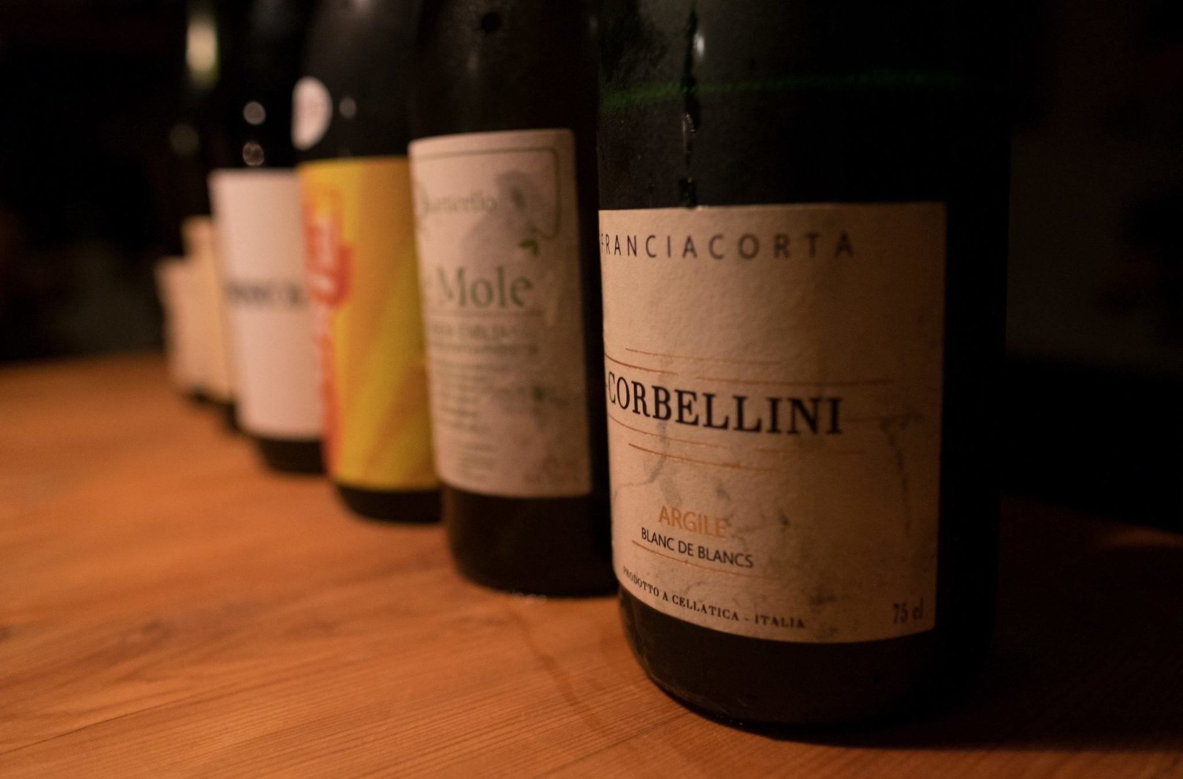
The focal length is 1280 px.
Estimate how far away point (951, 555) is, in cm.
29.0
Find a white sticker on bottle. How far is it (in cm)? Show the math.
Position in the image: (777, 416)
Endpoints: (759, 207), (795, 640)
Apparent size = √((795 − 759)² + (640 − 207)²) = 434 px
Actual size ≈ 9.5 cm
Distance from the camera = focal length × actual size ÷ apparent size = 1280 × 9.5 ÷ 434 = 28.0 cm
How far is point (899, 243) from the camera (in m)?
0.269
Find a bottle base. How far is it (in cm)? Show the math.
Position in the image: (791, 675)
Endpoints: (634, 654), (961, 686)
Apparent size = √((961 − 634)² + (686 − 654)²) = 329 px
Actual size ≈ 7.4 cm
Distance from the camera = focal length × actual size ÷ apparent size = 1280 × 7.4 ÷ 329 = 28.8 cm
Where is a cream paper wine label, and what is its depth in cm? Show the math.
Position in the image: (503, 311)
Endpoints: (488, 134), (517, 495)
Apparent size = √((517 − 488)² + (495 − 134)²) = 362 px
Actual size ≈ 10.6 cm
Distance from the camera = focal length × actual size ÷ apparent size = 1280 × 10.6 ÷ 362 = 37.5 cm
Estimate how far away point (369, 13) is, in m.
0.456
